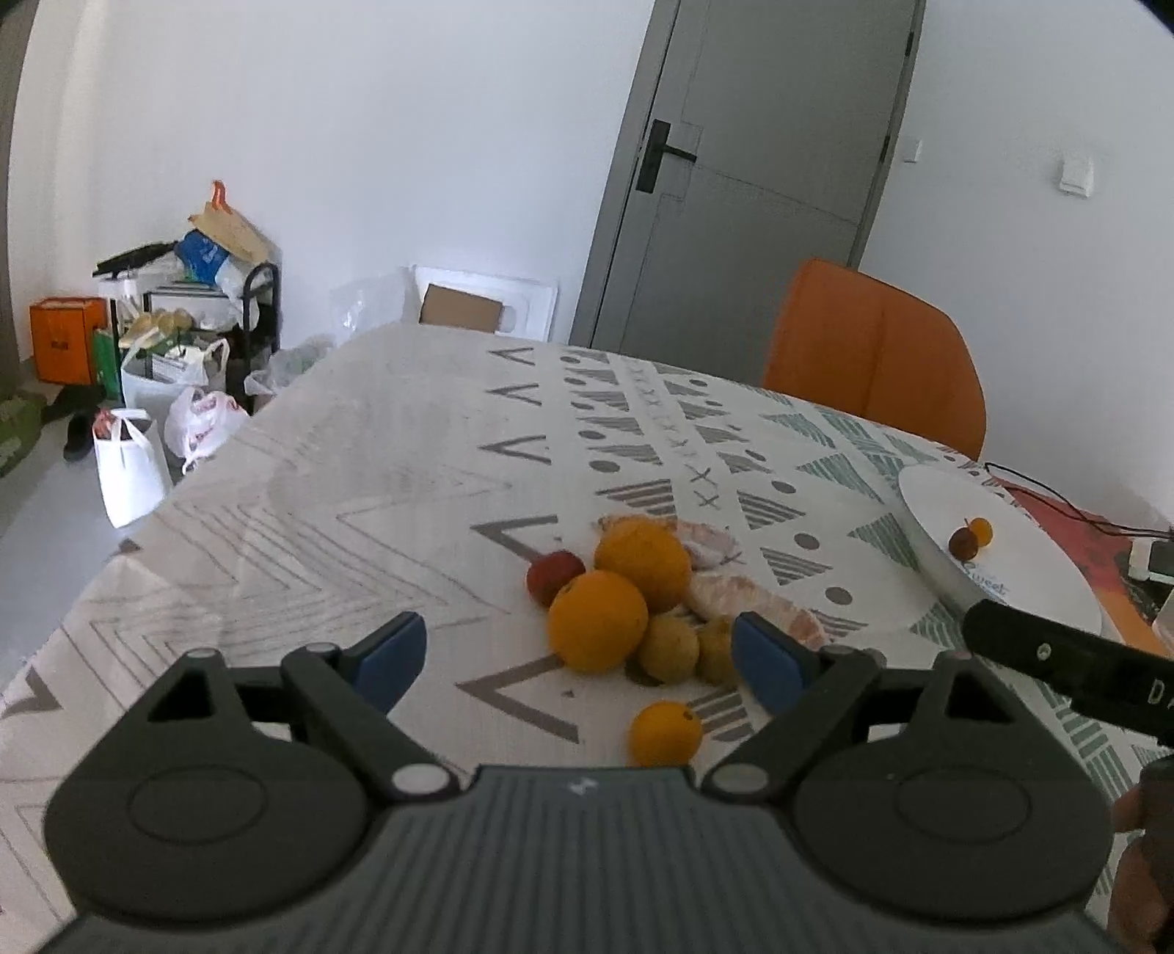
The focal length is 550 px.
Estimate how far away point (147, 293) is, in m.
1.294
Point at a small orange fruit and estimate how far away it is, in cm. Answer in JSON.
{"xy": [666, 730], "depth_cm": 16.9}
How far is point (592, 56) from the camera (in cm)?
124.7
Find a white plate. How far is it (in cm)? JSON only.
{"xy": [1021, 571], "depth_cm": 33.9}
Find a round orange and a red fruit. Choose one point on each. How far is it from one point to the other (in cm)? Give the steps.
Round orange: at (637, 548), depth: about 22.6 cm
Red fruit: at (548, 574), depth: about 22.5 cm
Gap across the image: about 3.9 cm
Depth gap = 22.6 - 22.5 = 0.1 cm
Total distance = sqrt(gap across the image^2 + depth gap^2) = sqrt(3.9^2 + 0.1^2) = 3.9 cm
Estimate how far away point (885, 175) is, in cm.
141.5
